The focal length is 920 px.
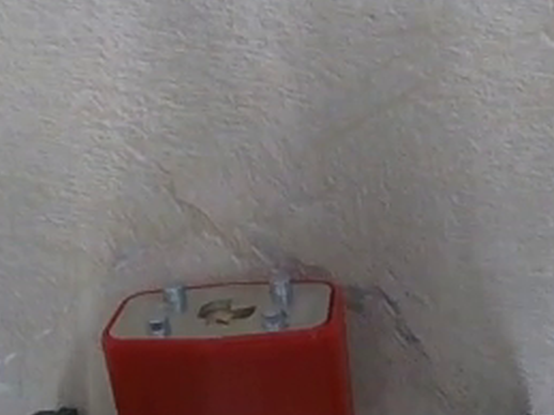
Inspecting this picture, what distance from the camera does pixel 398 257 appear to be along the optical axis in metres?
0.143

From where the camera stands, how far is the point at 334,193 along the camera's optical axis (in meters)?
0.142

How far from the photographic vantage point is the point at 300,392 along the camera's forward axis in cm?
12.5

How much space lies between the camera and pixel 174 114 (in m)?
0.141

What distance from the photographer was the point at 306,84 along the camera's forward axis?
139 mm

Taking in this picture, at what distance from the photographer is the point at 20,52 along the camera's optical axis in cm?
14.0

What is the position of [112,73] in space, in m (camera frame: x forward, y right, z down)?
(0.140, -0.024, -0.019)

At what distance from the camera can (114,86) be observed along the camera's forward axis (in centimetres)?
14.0

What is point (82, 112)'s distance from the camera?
0.463ft

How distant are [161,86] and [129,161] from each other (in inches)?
0.49

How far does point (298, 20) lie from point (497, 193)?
40 millimetres

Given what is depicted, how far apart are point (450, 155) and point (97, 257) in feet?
0.186

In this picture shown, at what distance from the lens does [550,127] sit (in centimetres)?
13.8

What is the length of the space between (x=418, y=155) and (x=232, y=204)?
0.029m

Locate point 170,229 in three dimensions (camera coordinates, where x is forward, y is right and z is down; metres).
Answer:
(0.144, -0.016, 0.004)

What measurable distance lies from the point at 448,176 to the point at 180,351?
4.9 centimetres

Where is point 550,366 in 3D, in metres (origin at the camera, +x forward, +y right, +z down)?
(0.145, 0.045, 0.026)

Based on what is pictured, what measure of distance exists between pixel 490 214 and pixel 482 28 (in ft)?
0.092
